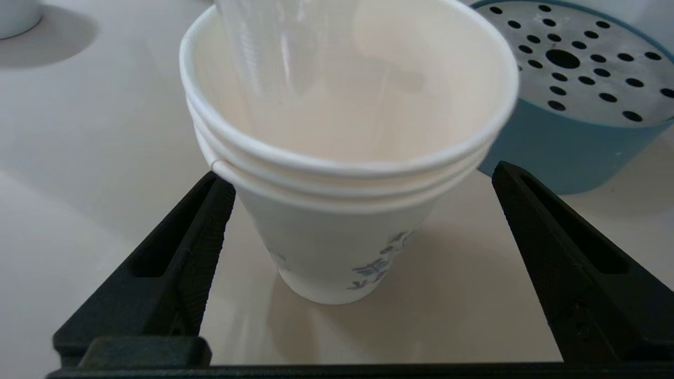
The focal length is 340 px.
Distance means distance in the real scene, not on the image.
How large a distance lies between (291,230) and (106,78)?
0.23 meters

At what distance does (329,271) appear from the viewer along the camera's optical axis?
0.370 ft

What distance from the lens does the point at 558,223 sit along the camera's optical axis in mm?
94

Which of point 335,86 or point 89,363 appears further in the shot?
point 335,86

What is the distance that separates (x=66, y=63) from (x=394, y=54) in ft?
0.84

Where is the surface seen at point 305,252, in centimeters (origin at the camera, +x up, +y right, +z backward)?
(-1.9, -1.0, -10.0)

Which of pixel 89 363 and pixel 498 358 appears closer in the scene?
pixel 89 363

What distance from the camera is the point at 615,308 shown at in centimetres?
6.8

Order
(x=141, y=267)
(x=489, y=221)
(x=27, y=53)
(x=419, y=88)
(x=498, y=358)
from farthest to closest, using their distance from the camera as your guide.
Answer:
(x=27, y=53), (x=489, y=221), (x=498, y=358), (x=419, y=88), (x=141, y=267)

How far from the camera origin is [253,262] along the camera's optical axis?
16.2 cm

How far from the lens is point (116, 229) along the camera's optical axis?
167mm

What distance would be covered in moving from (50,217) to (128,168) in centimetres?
4.3

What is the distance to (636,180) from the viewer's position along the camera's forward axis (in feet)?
0.68

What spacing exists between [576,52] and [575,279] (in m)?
0.18

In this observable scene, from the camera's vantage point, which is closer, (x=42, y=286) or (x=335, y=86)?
(x=335, y=86)

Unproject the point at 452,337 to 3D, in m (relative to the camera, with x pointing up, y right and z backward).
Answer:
(-0.065, 0.048, -0.146)

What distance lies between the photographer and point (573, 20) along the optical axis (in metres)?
0.22

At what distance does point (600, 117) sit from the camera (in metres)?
0.17

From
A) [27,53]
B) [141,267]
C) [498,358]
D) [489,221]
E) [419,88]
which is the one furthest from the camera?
[27,53]

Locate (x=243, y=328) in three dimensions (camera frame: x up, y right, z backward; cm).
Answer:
(-6.0, -4.1, -14.4)

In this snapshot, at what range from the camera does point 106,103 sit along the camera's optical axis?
22.2 centimetres

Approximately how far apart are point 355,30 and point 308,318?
11.5cm

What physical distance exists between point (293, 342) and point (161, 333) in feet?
0.28
